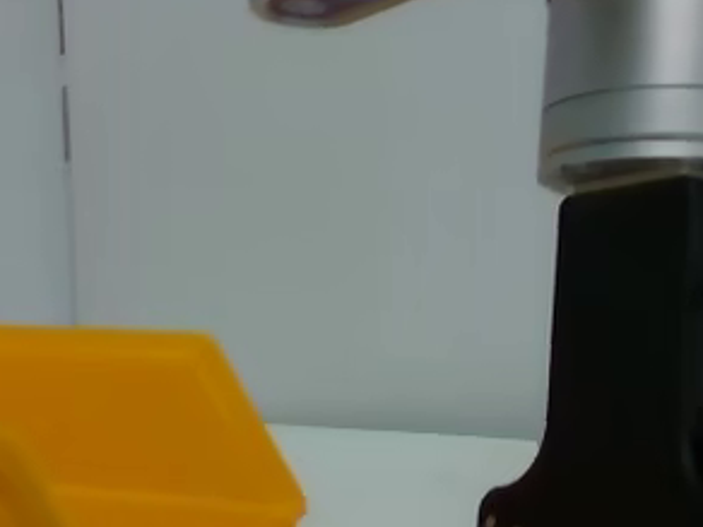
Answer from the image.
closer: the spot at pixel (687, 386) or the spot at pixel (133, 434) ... the spot at pixel (687, 386)
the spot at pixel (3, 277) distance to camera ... 79.2 centimeters
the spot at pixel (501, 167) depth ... 82.7 centimeters
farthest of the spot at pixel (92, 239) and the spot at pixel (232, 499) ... the spot at pixel (92, 239)
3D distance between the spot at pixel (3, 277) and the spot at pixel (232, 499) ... 32.7 centimeters
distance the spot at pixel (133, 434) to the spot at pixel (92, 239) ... 37.3 centimeters
